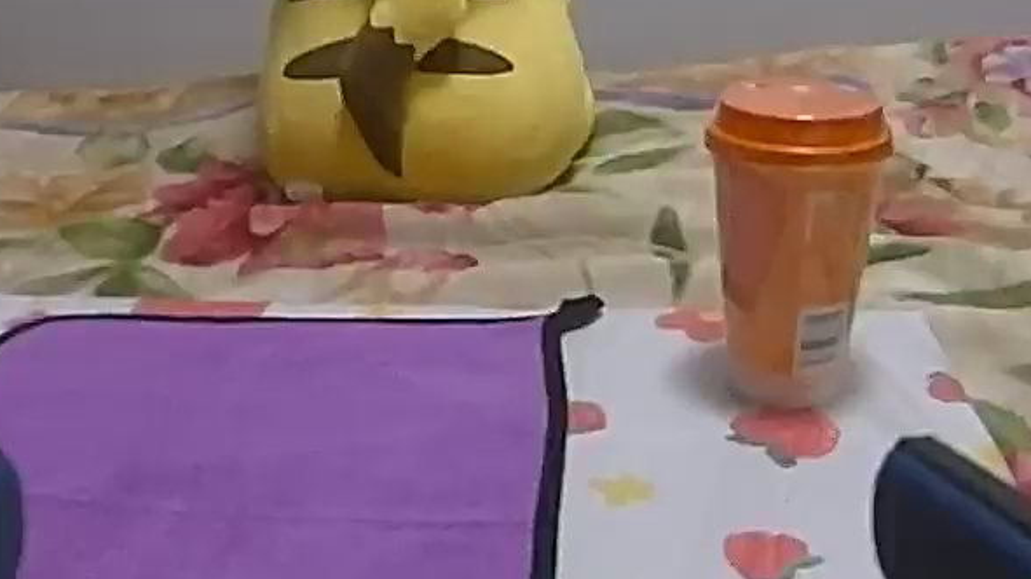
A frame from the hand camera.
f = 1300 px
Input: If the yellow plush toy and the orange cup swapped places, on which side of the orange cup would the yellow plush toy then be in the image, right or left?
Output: right
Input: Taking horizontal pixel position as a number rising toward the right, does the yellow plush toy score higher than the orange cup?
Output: no
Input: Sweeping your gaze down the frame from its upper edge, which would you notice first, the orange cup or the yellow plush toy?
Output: the yellow plush toy
